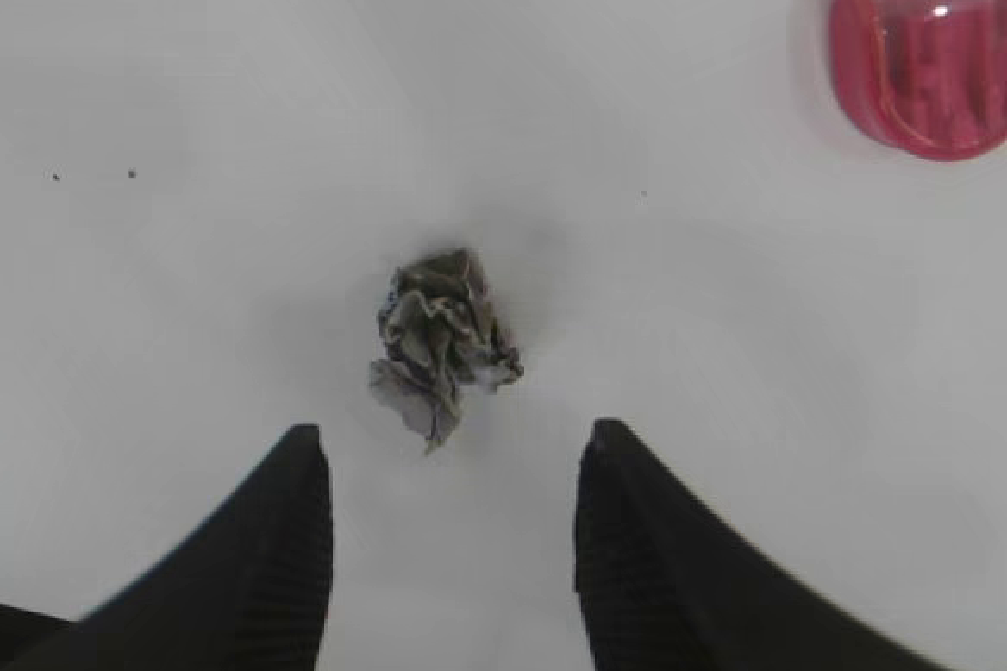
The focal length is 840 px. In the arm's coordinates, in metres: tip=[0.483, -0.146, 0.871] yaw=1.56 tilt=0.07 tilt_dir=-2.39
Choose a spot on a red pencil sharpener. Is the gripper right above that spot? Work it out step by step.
Red pencil sharpener: pixel (921, 18)
Spot straight below the gripper: (460, 277)
Offset right in the image ~ 0.087 m
Offset up in the image ~ 0.054 m
Image right, in the arm's axes = (cos(yaw), sin(yaw)) = (cos(1.56), sin(1.56)) = (0.011, 1.000)
Image up, in the arm's axes = (-sin(yaw), cos(yaw)) = (-1.000, 0.011)
Move = offset right * image right + offset up * image up = 0.087 * (0.011, 1.000) + 0.054 * (-1.000, 0.011) = (-0.053, 0.088) m
Target = tip + move = (0.483, -0.146) + (-0.053, 0.088) = (0.430, -0.058) m
Distance to move = sqrt((-0.053)**2 + 0.088**2) = 0.103 m
Lined up (within 0.02 m)? 0.103 >= 0.02, so no
